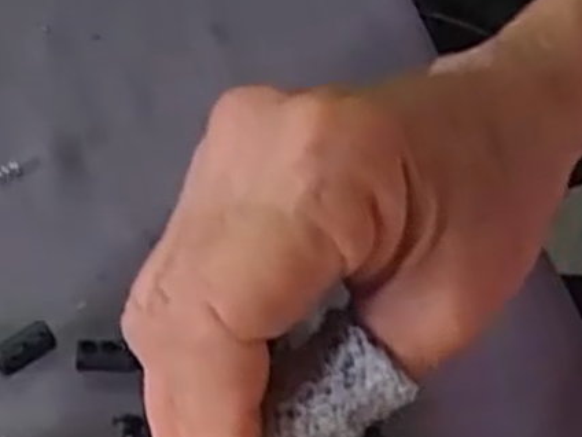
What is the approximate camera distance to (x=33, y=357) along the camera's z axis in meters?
0.31

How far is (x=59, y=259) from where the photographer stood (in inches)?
13.33

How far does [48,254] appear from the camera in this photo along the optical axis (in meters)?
0.34

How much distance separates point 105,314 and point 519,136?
0.15 meters

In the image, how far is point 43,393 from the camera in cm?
30.7

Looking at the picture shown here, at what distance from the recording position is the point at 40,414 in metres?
0.30

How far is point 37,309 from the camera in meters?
0.32

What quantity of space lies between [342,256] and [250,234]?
0.058 ft

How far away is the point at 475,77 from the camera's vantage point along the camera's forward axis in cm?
23.0

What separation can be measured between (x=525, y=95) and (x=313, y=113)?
0.07 metres

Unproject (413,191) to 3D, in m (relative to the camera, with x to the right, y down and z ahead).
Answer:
(0.024, -0.005, 0.208)

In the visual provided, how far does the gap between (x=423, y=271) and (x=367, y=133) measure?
0.108 ft

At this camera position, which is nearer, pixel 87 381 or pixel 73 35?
pixel 87 381

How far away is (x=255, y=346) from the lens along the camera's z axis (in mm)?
199

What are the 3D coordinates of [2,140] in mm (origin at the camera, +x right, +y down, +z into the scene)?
(-102, -27, 368)

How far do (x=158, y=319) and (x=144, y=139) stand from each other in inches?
6.67

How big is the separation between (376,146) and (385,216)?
0.55 inches

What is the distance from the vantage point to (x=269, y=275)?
19.6cm

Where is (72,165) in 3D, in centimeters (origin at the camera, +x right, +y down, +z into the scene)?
(-7.7, -1.8, 36.7)
